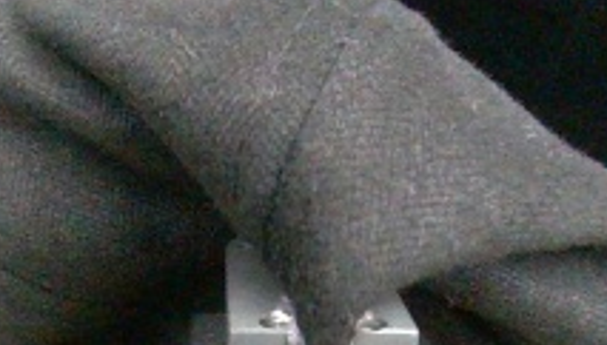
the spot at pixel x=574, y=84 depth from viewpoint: 4 feet.
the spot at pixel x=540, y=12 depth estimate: 4 feet.
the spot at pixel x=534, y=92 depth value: 4 feet.
